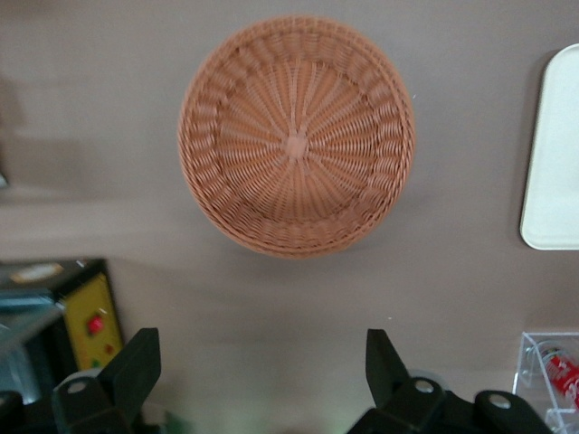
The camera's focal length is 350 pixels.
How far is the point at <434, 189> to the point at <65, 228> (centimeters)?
55.7 cm
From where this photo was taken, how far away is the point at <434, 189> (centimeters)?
48.6 cm
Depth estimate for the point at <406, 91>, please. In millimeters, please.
409 mm
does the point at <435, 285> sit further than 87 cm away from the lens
no
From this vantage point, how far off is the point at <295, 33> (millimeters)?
417 mm
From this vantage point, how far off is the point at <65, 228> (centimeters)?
54.3 cm
